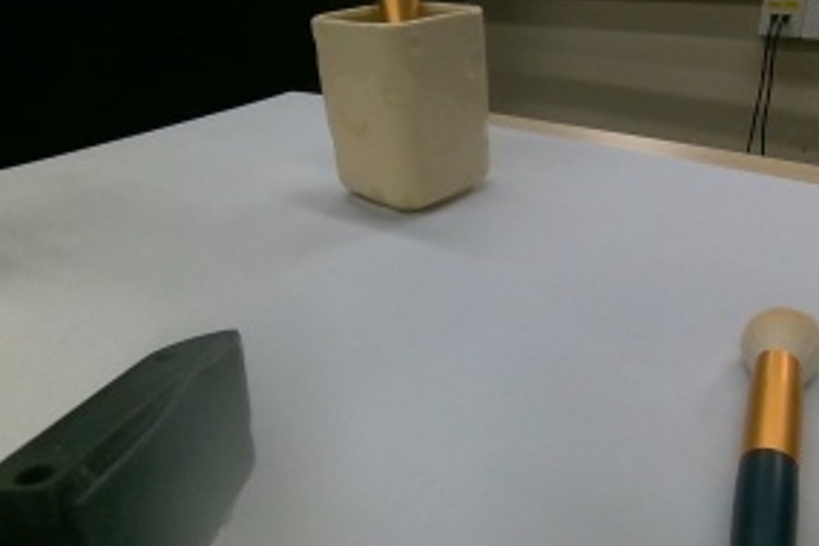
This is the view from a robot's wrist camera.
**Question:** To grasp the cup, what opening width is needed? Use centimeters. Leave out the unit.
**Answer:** 9.5

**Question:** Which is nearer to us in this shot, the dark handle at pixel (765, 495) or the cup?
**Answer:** dark handle

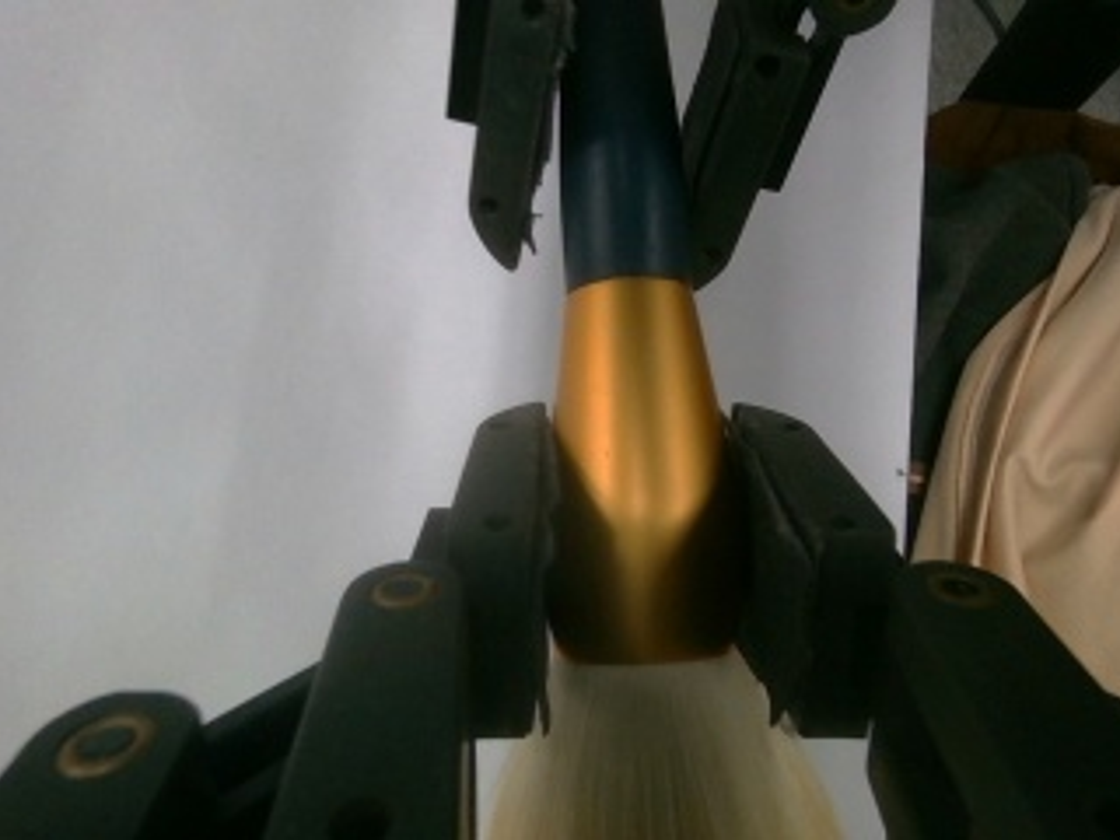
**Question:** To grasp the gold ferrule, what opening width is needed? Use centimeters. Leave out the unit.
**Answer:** 1.7

